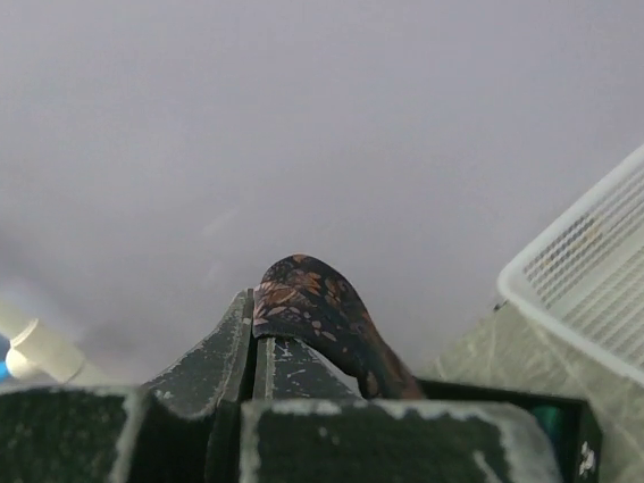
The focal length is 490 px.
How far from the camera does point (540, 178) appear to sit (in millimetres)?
711

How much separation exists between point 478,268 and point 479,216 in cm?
8.6

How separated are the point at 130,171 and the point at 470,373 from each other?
1.764 ft

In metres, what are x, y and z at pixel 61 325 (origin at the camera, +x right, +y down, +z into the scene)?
(-0.290, 0.094, 0.522)

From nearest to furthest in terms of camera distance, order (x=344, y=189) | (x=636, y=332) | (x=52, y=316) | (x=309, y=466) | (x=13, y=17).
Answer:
(x=309, y=466) < (x=13, y=17) < (x=52, y=316) < (x=344, y=189) < (x=636, y=332)

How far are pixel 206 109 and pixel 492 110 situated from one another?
0.36m

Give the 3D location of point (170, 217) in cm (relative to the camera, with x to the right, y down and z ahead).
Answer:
(-16.5, -2.6, 52.3)

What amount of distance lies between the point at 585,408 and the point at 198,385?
22.41 inches

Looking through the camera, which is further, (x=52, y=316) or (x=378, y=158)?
(x=378, y=158)

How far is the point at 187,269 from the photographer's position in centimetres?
55.6

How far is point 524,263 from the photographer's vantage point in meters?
0.68

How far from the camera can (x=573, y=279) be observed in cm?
71.6

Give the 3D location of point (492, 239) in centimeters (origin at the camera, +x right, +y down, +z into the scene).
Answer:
(24.3, -0.3, 72.4)

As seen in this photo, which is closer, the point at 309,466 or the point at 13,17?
the point at 309,466

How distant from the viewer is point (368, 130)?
0.57 meters

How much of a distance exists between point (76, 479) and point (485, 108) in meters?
0.66

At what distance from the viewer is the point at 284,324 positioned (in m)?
0.11

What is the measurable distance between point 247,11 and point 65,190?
0.823 feet

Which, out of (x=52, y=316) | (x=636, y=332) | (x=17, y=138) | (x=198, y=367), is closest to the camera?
(x=198, y=367)

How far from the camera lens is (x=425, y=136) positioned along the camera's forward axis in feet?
2.00

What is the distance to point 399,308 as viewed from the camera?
0.71 m

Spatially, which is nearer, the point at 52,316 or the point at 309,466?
the point at 309,466

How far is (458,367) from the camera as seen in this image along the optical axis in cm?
73.5
